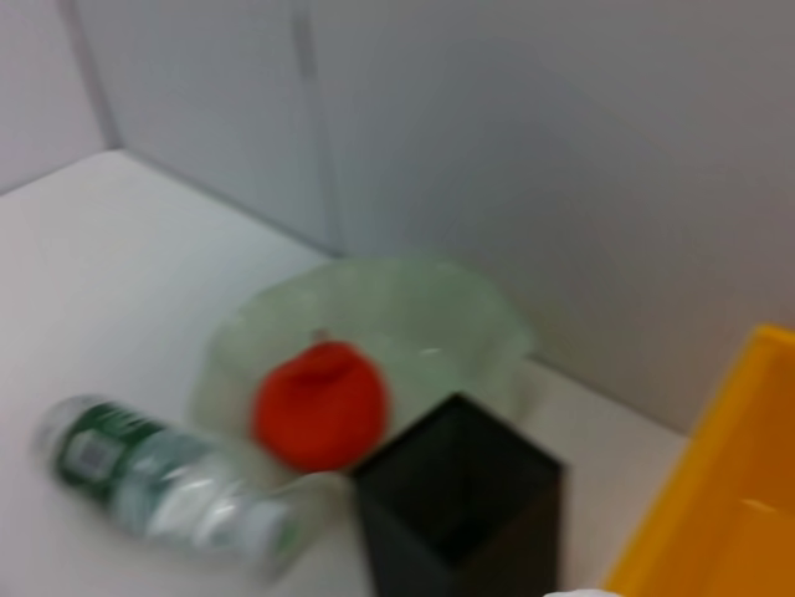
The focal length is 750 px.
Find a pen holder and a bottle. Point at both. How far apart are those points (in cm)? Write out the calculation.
Pen holder: at (460, 496), depth ≈ 41.2 cm
Bottle: at (163, 479), depth ≈ 42.2 cm
Difference across the image ≈ 16.5 cm
Depth difference = 42.2 - 41.2 = 1.0 cm
Total distance = √(difference across the image² + depth difference²) = √(16.5² + 1.0²) = 16.5 cm
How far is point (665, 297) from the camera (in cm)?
43.9
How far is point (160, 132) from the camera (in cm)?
80.6
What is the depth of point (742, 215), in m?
0.377
